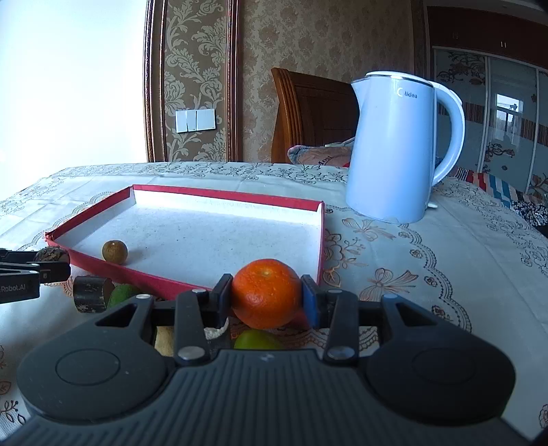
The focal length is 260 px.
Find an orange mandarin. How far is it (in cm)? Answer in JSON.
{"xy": [266, 292], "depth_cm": 11.8}
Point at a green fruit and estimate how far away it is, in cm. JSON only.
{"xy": [257, 339], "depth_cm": 14.7}
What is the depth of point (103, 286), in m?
0.18
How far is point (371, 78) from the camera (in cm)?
32.8
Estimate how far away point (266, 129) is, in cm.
126.7
